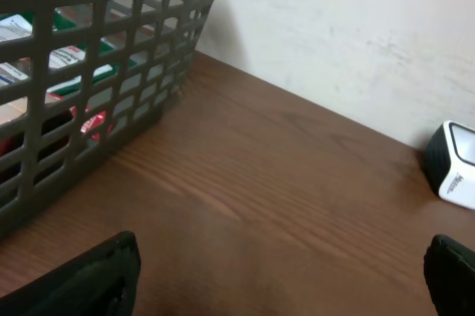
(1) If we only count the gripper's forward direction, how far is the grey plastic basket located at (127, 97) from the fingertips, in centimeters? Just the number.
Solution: 19.6
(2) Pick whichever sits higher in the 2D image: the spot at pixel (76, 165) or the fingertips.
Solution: the spot at pixel (76, 165)
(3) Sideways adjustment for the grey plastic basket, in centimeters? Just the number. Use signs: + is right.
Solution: -13.6
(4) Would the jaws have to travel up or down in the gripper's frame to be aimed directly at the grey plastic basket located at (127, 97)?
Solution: down
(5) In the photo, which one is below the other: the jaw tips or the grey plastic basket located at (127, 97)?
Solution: the jaw tips
